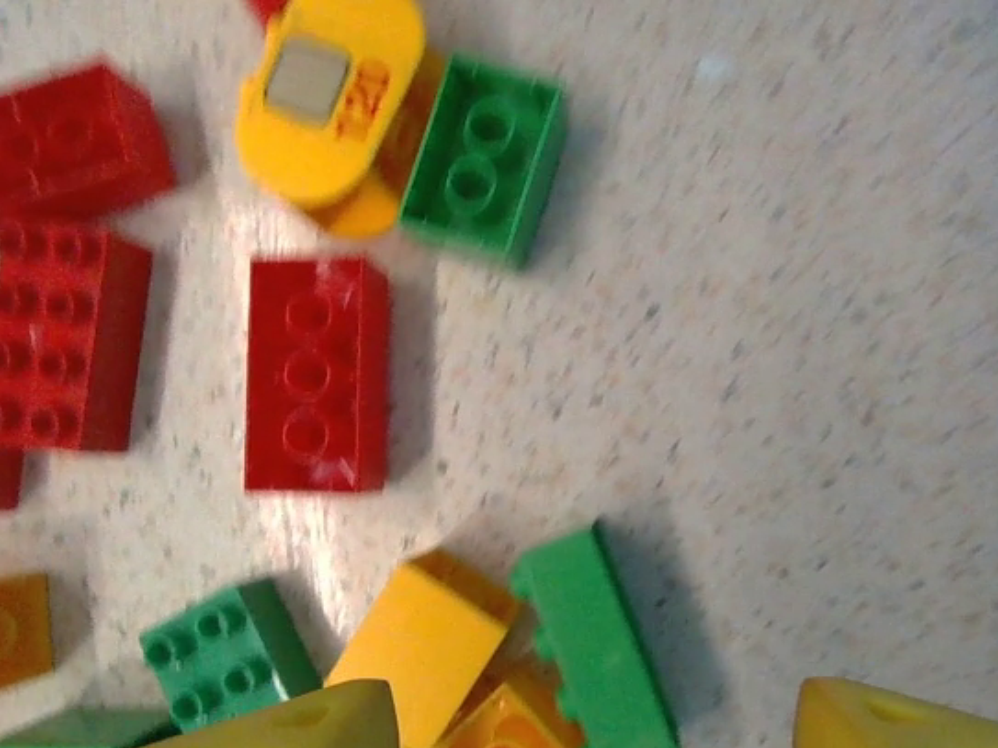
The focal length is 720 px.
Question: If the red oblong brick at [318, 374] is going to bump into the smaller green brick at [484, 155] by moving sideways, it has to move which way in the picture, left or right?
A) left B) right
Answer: B) right

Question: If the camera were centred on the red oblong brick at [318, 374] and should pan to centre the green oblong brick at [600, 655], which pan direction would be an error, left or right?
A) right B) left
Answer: B) left

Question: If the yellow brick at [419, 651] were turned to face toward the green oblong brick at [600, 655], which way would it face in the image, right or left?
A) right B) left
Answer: A) right

